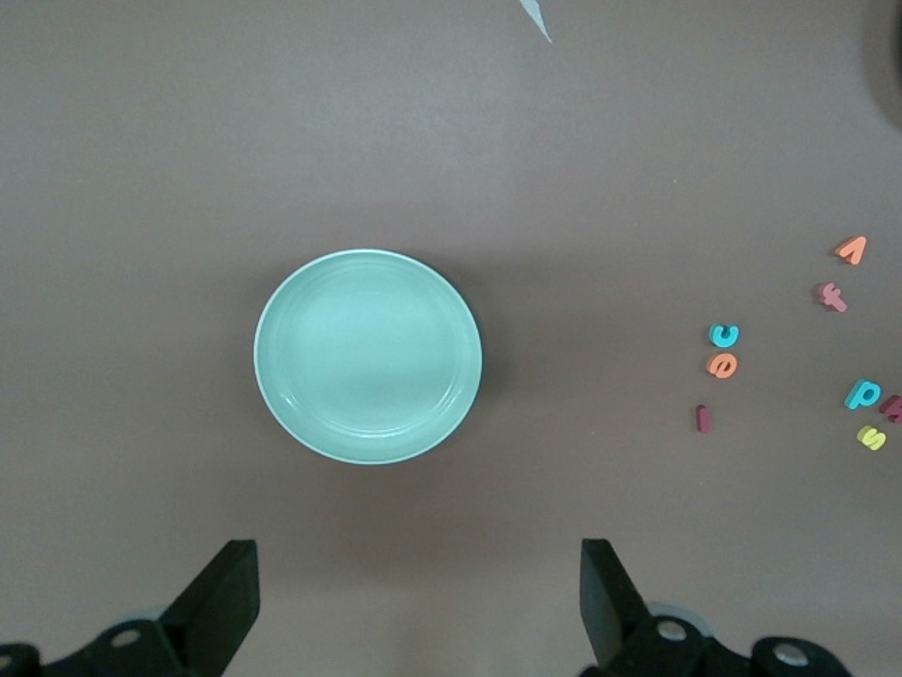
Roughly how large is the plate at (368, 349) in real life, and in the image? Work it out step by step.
Physical span ~ 19.7 cm
Opposite edges: (254, 356), (481, 356)
Apparent span = 481 - 254 = 227 px
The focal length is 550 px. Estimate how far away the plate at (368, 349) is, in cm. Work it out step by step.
Depth = focal length * physical span / apparent span = 550 * 19.7 / 227 = 47.7 cm
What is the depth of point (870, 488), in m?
0.576
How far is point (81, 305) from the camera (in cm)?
47.4
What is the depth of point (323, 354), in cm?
49.4
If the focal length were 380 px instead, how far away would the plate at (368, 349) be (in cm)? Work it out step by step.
Depth = focal length * physical span / apparent span = 380 * 19.7 / 227 = 33.0 cm
